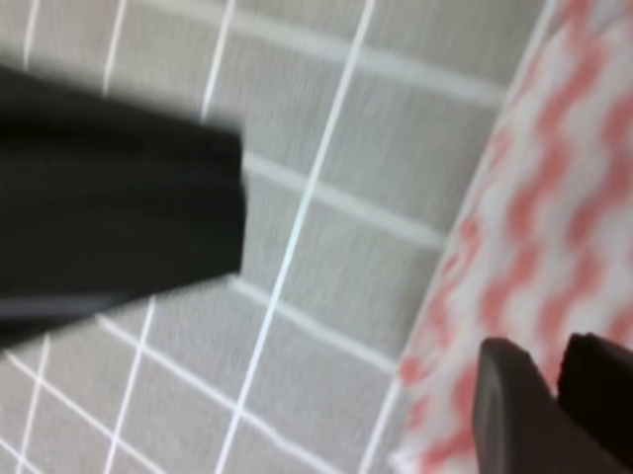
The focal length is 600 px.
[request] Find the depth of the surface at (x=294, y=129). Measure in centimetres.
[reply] 18.8 cm
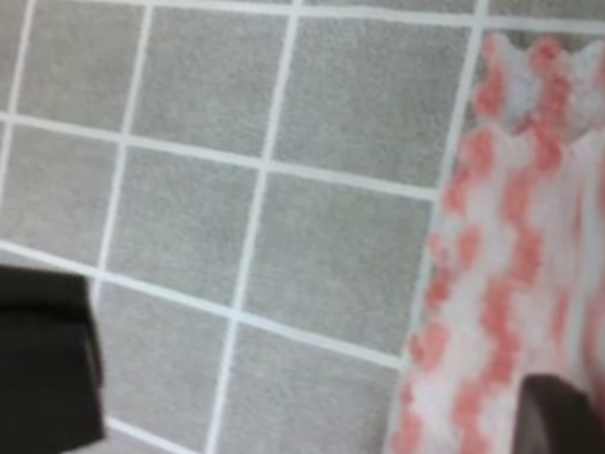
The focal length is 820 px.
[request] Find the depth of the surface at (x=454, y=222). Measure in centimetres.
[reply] 18.0 cm
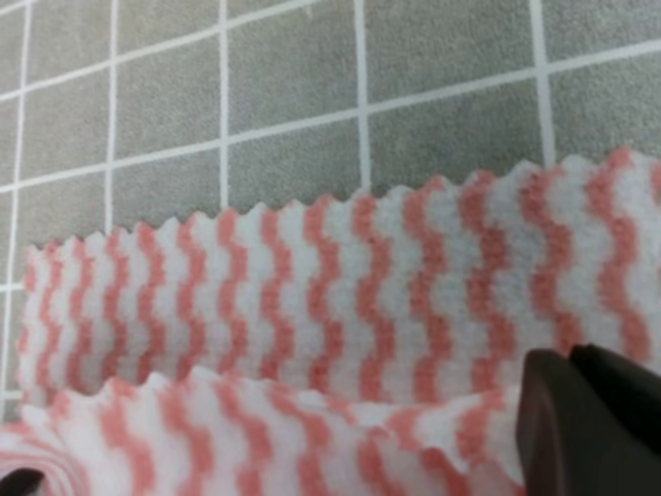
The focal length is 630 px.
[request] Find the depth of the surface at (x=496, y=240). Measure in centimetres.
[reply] 15.1 cm
